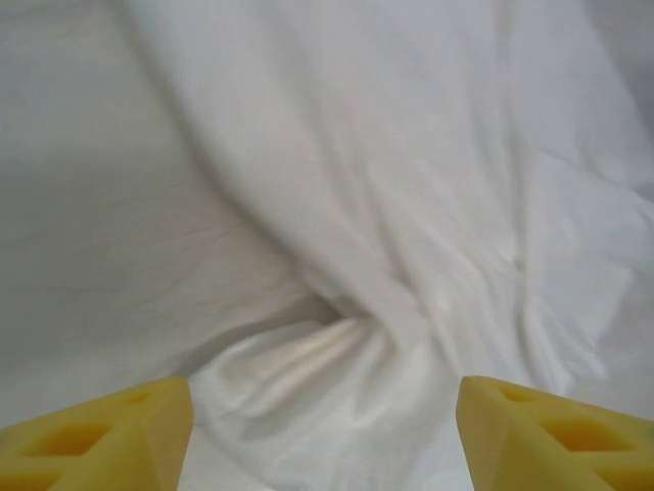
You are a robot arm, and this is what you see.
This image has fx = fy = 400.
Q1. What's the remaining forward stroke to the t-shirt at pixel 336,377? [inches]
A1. 3.6 inches

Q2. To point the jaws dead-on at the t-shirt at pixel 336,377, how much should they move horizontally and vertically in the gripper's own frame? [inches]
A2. 0.3 inches right / 3.3 inches down

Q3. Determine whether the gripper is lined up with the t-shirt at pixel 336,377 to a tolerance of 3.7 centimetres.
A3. no

